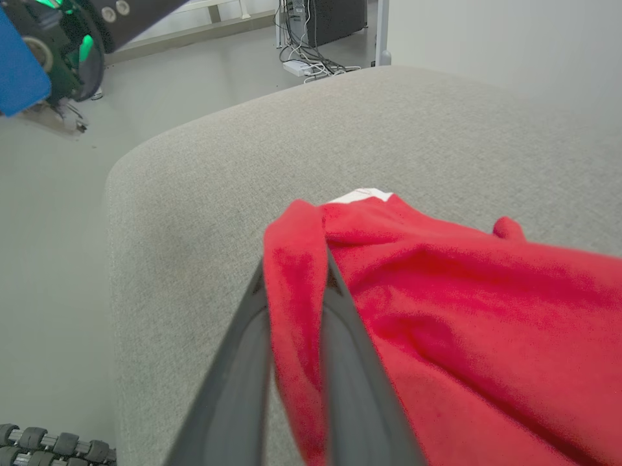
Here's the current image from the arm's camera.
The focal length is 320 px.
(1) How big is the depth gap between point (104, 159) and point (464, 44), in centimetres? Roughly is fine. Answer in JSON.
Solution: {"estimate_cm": 49}
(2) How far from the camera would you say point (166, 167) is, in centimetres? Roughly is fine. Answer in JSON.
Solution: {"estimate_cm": 33}
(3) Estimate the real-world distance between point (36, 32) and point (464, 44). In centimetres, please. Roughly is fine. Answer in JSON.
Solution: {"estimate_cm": 82}
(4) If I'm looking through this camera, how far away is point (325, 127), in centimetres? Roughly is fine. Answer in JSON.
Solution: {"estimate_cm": 33}
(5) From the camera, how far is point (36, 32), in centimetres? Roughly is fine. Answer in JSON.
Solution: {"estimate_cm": 12}
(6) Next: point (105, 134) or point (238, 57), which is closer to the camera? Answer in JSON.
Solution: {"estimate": "point (105, 134)"}
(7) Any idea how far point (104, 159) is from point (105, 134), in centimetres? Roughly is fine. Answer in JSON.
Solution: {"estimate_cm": 27}
